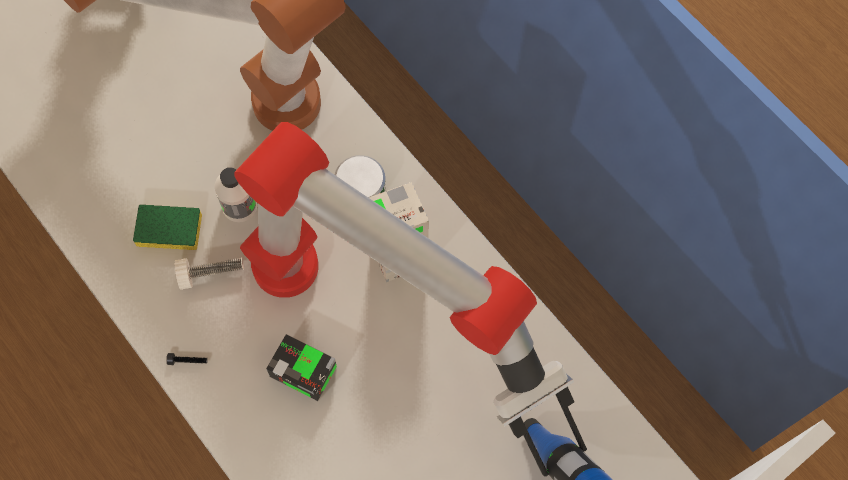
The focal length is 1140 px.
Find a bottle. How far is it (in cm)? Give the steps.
Location: (563, 455)
Edge pixels: (548, 471), (574, 444)
Span in pixels = √((574 - 548)² + (471 - 444)²) = 37 px
Actual span ≈ 5.4 cm
Distance = focal length · actual span / span in pixels = 1140 · 5.4 / 37 = 166.4 cm
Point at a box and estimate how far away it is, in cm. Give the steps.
Location: (301, 367)
Edge pixels: (274, 354), (328, 380)
Span in pixels = √((328 - 274)² + (380 - 354)²) = 60 px
Actual span ≈ 9.3 cm
Distance = focal length · actual span / span in pixels = 1140 · 9.3 / 60 = 176.7 cm
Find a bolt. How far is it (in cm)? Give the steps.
Location: (202, 270)
Edge pixels: (176, 275), (242, 262)
Span in pixels = √((242 - 176)² + (275 - 262)²) = 67 px
Actual span ≈ 10.7 cm
Distance = focal length · actual span / span in pixels = 1140 · 10.7 / 67 = 182.1 cm
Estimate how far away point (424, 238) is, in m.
1.480
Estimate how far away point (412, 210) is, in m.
1.684
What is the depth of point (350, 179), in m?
1.879
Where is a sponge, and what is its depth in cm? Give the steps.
Location: (167, 227)
Edge pixels: (135, 225), (199, 229)
Span in pixels = √((199 - 135)² + (229 - 225)²) = 64 px
Actual span ≈ 10.4 cm
Distance = focal length · actual span / span in pixels = 1140 · 10.4 / 64 = 185.2 cm
